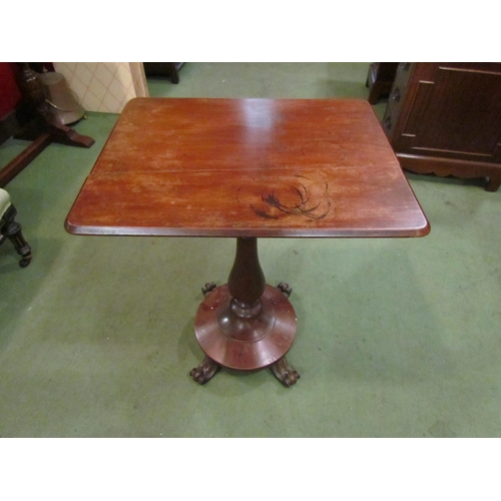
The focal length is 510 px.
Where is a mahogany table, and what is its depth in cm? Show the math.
Location: (245, 200)
Edges: (77, 200), (417, 203)
Span in pixels = √((417 - 77)² + (203 - 200)²) = 340 px
True span ≈ 85.9 cm
Depth = focal length × true span / span in pixels = 510 × 85.9 / 340 = 128.8 cm
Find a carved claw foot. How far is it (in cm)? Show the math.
Location: (204, 371)
Edges: (193, 380), (217, 364)
Span in pixels = √((217 - 193)² + (380 - 364)²) = 29 px
True span ≈ 9.2 cm
Depth = focal length × true span / span in pixels = 510 × 9.2 / 29 = 161.8 cm
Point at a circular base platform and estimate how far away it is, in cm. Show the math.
Location: (245, 331)
Edges: (195, 330), (296, 330)
Span in pixels = 296 - 195 = 101 px
True span ≈ 32.7 cm
Depth = focal length × true span / span in pixels = 510 × 32.7 / 101 = 165.1 cm
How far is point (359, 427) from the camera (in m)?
1.546
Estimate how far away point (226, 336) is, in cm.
166.3
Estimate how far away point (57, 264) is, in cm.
198.1
